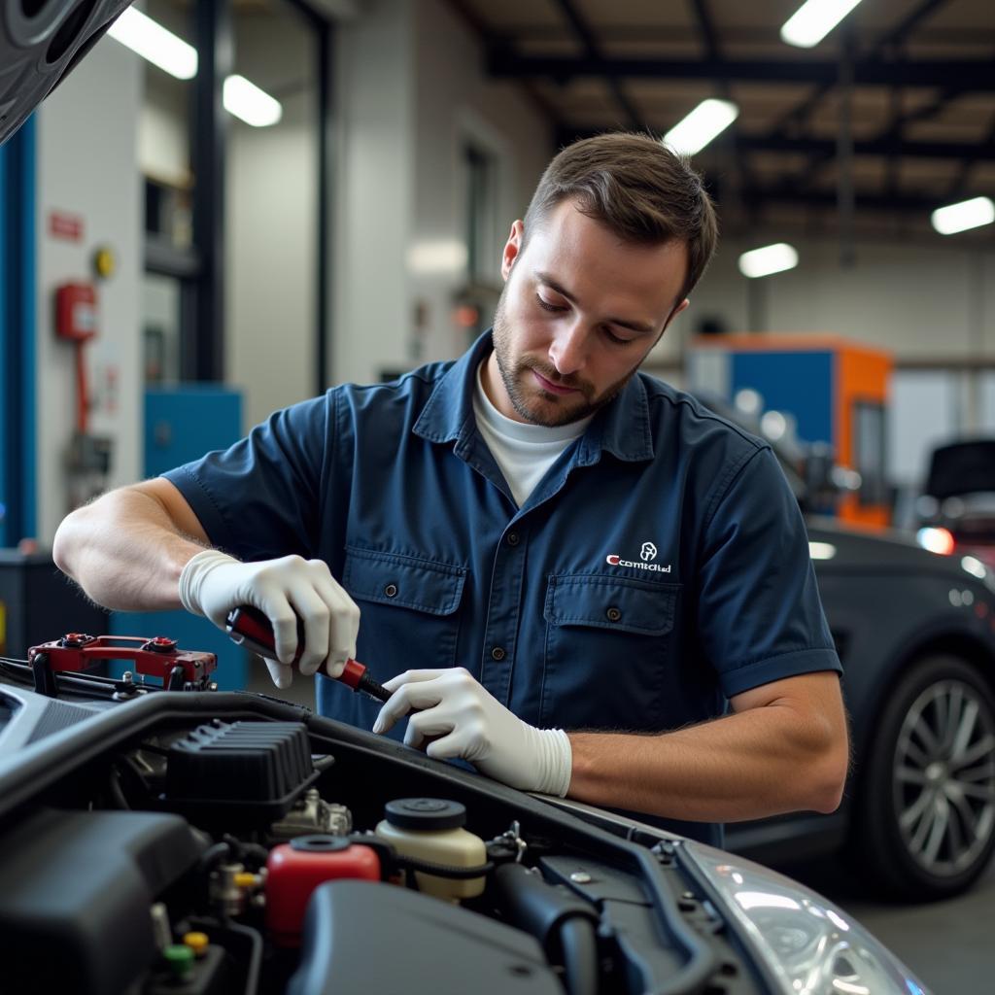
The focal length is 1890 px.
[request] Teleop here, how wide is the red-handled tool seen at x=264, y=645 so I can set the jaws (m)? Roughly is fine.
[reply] 0.04 m
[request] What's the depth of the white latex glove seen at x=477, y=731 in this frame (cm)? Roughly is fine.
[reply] 177 cm
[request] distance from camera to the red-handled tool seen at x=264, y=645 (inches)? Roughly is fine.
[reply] 73 in
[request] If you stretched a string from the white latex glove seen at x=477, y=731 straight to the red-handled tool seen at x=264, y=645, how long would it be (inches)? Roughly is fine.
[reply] 9 in
